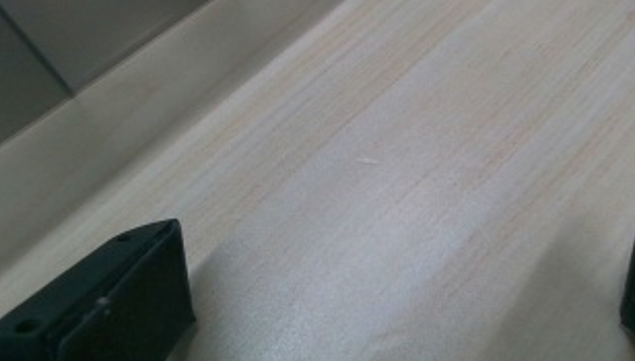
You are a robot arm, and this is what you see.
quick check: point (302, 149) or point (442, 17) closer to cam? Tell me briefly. From the camera's viewpoint, the closer of point (302, 149) and point (442, 17) is point (302, 149).
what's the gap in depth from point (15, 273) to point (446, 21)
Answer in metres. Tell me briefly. With point (15, 273) set to zero depth, point (446, 21) sits at 0.031 metres.
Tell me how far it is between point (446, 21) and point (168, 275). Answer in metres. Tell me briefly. distance from point (446, 21) to point (168, 275) is roughly 0.110 metres
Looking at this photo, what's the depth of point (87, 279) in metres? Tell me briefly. The depth of point (87, 279) is 0.068 metres.
